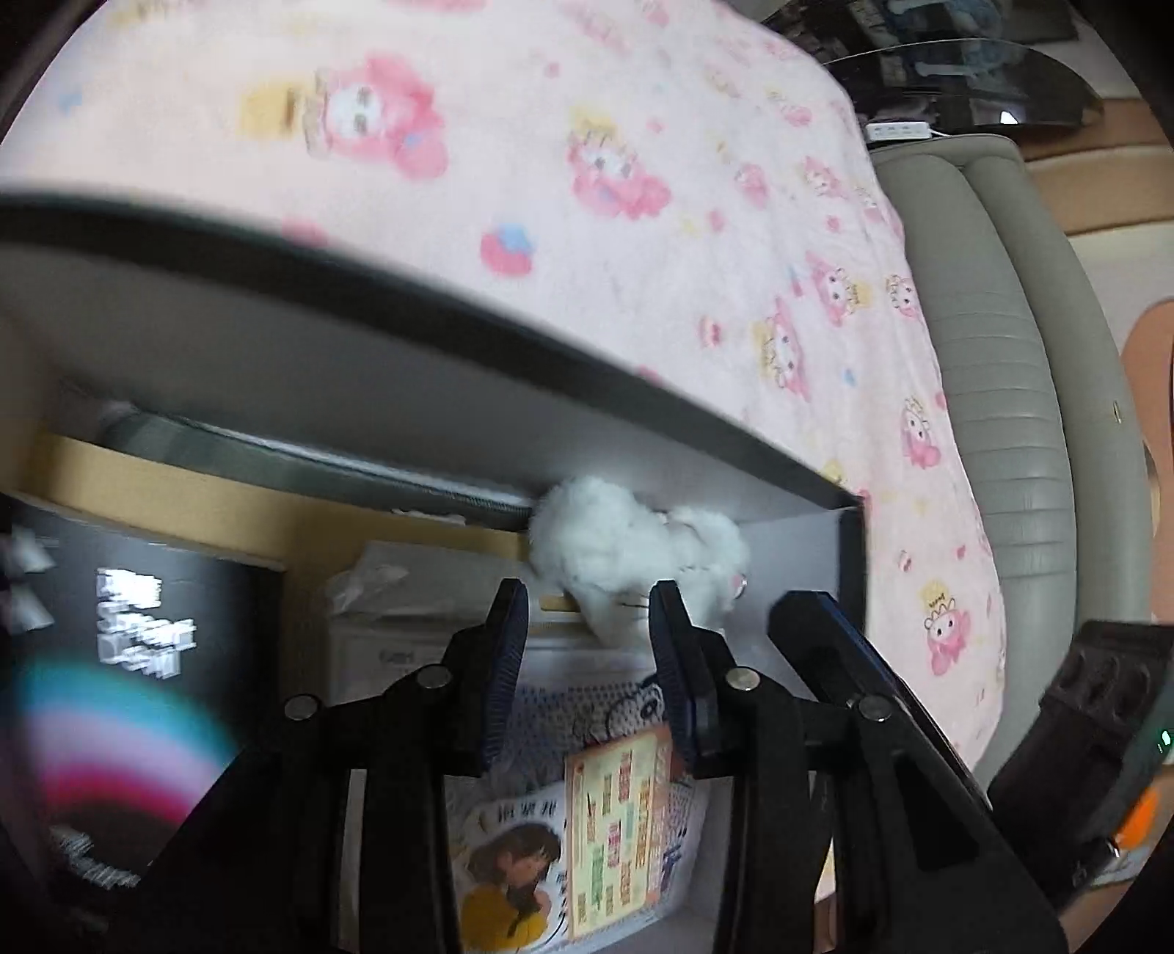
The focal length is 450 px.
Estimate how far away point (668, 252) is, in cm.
24.7
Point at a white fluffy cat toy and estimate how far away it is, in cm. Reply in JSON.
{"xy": [630, 547], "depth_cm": 14.6}
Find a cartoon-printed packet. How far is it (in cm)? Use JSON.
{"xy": [587, 792], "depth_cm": 13.3}
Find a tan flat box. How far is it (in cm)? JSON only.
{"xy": [219, 505], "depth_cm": 9.4}
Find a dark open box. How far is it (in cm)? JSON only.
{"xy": [456, 323], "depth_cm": 6.4}
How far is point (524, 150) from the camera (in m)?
0.187
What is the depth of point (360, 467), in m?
0.132
